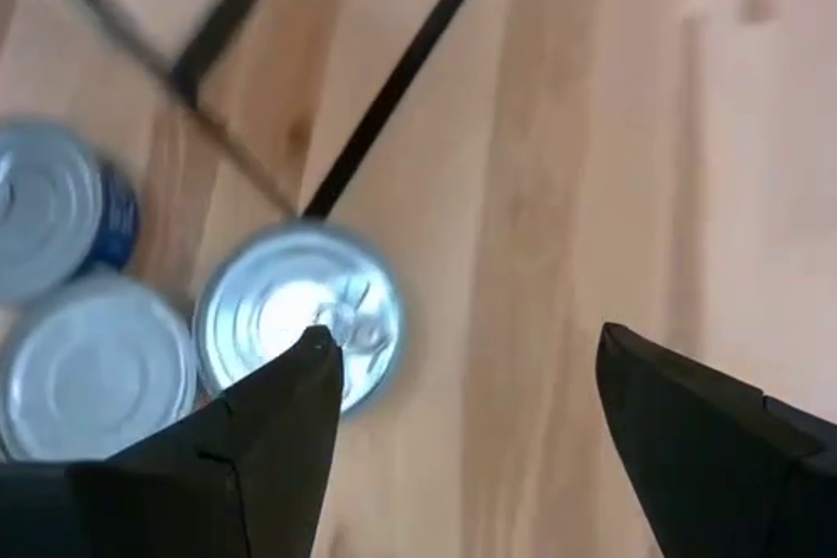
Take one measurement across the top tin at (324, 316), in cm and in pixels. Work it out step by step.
Physical span: about 8.5 cm
Endpoints: (200, 300), (405, 327)
Span in the image = sqrt((405 - 200)^2 + (327 - 300)^2) = 207 px
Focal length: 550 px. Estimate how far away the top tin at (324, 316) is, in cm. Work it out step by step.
Depth = focal length * physical span / span in the image = 550 * 8.5 / 207 = 22.6 cm
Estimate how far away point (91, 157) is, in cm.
23.5
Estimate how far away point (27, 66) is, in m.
0.28
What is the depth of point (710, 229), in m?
0.25
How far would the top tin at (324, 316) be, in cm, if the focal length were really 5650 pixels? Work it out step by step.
Depth = focal length * physical span / span in the image = 5650 * 8.5 / 207 = 232.0 cm
